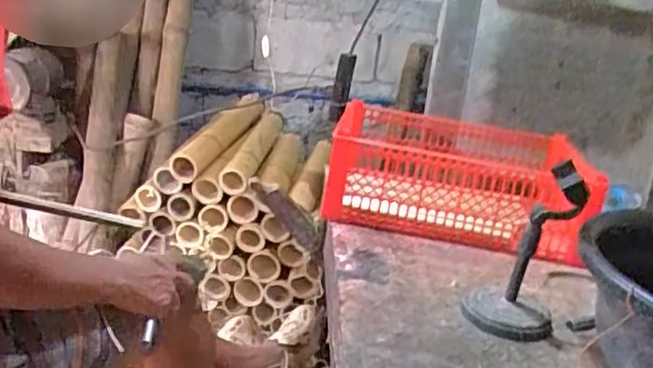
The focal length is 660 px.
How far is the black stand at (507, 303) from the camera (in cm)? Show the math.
Edges: (584, 180), (480, 330)
Actual size ~ 22.2 cm
Apparent size = sqrt((584 - 480)**2 + (330 - 180)**2) = 183 px
Depth = focal length * actual size / apparent size = 660 * 22.2 / 183 = 80.1 cm
